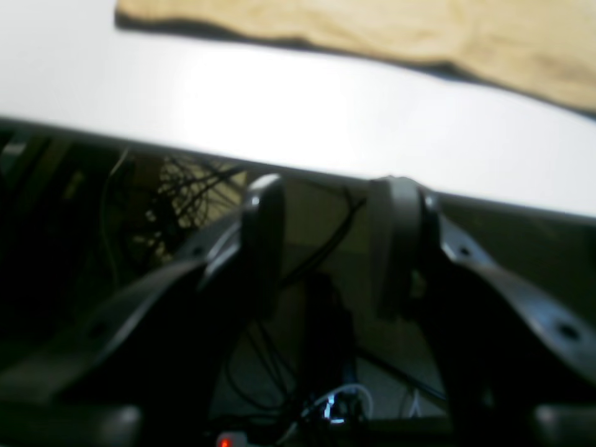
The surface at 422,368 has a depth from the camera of 32.3 inches.
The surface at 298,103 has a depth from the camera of 7.5 inches.
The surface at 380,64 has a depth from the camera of 8.7 inches.
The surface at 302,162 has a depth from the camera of 6.7 inches.
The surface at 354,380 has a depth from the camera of 29.9 inches.
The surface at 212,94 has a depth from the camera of 7.3 inches.
